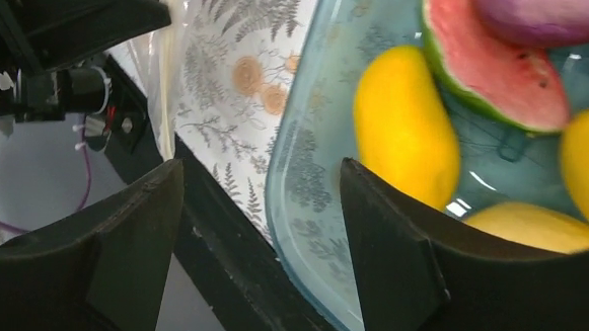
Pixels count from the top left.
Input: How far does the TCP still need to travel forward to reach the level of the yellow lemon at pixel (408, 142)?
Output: around 6.5 cm
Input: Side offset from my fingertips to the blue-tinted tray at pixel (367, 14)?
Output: right by 8.2 cm
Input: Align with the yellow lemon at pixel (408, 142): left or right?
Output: right
